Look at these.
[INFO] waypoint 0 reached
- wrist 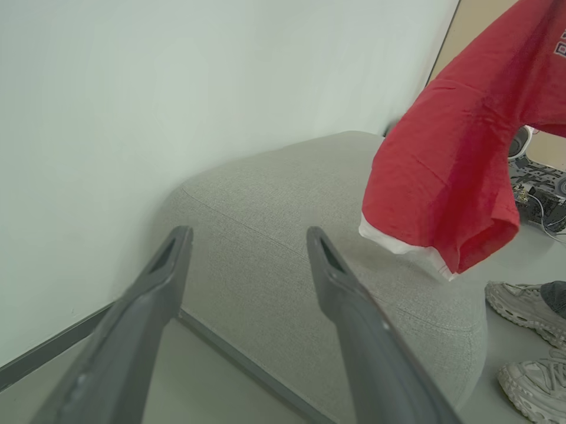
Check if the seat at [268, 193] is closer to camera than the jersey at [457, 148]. no
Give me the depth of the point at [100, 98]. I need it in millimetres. around 370 mm
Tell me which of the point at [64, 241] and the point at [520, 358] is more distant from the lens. the point at [520, 358]
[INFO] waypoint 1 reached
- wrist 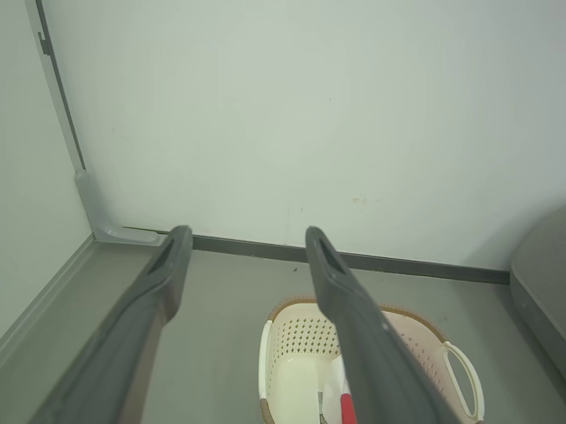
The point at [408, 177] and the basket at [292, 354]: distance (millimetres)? around 437 mm
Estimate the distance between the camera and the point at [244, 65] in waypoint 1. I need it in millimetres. around 522 mm
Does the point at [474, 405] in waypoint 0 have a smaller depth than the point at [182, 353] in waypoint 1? no
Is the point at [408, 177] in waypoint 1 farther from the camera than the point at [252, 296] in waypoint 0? yes
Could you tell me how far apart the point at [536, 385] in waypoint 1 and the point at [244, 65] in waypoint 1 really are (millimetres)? around 839 mm
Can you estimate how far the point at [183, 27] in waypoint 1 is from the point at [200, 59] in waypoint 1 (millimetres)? around 56 mm
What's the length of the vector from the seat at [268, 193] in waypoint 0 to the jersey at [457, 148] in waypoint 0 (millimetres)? around 269 mm
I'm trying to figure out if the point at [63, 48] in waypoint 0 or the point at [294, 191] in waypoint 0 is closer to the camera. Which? the point at [63, 48] in waypoint 0
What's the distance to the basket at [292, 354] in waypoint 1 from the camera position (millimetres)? around 544 mm
